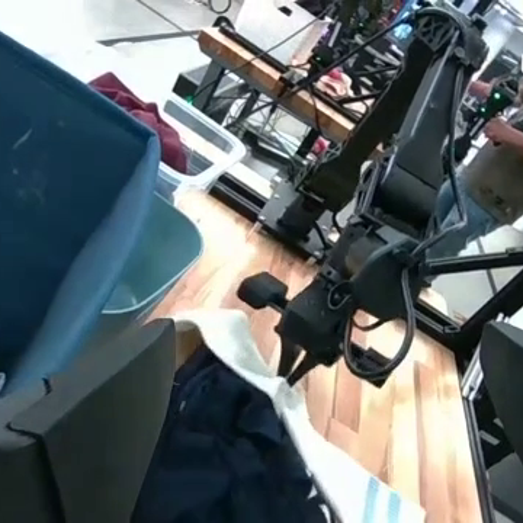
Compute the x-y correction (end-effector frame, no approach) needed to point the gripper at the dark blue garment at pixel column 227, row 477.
You'd go 6.1 cm left and 25.9 cm down.
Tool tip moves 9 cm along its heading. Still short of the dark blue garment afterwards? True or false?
True.
